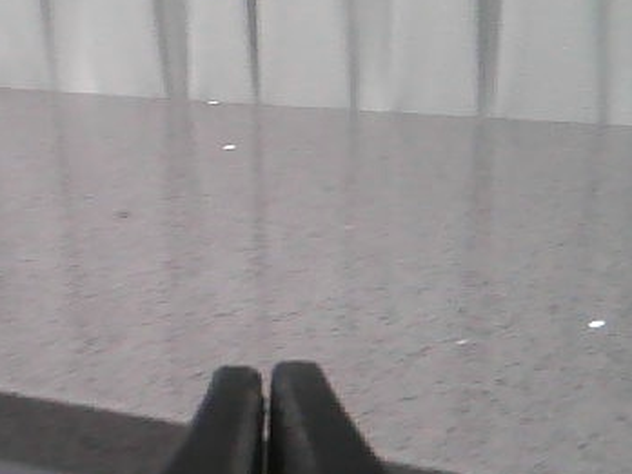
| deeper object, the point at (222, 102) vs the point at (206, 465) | the point at (222, 102) |
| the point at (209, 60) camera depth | 1.027 m |
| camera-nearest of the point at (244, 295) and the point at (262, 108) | the point at (244, 295) |
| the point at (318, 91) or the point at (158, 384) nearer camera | the point at (158, 384) |
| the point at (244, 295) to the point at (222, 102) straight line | 0.552 m |
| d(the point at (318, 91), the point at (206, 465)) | 0.932 m |
